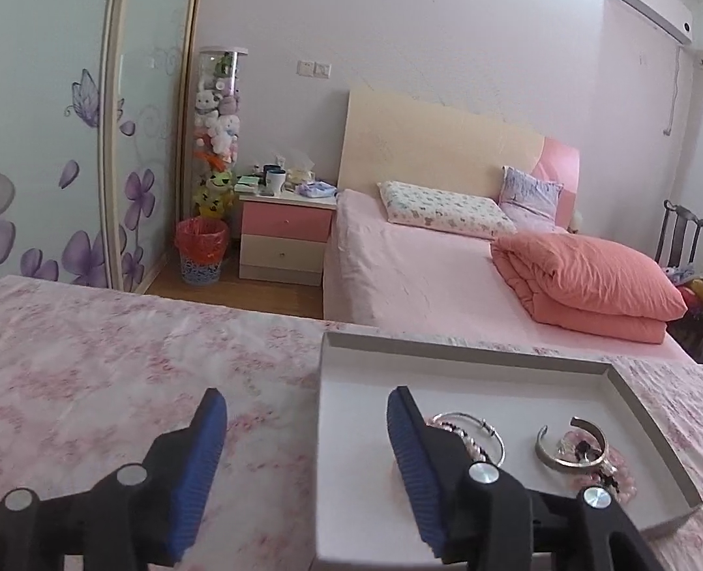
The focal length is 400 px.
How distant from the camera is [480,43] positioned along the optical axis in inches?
74.57

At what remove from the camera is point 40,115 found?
0.779 m

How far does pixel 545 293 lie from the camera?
3.921 feet

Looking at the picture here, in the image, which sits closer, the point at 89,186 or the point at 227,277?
the point at 89,186

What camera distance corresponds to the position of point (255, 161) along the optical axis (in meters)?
2.091

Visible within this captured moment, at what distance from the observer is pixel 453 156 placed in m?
2.103

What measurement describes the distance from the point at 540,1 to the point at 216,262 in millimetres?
2434

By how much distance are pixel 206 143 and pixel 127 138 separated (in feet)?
1.826

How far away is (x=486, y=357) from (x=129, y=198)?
1.567 metres

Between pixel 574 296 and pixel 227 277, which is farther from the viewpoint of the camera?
pixel 227 277

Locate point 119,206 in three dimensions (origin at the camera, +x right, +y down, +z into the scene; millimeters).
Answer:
(-900, -320, 1364)

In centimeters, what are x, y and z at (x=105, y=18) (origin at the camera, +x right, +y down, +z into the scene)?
(-79.7, -92.8, 94.1)

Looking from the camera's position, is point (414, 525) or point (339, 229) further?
point (339, 229)

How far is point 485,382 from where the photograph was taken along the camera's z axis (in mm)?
361

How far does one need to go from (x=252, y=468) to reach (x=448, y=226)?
1.687m

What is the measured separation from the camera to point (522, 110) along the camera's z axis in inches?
81.60

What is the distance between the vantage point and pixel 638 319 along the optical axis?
1160 millimetres
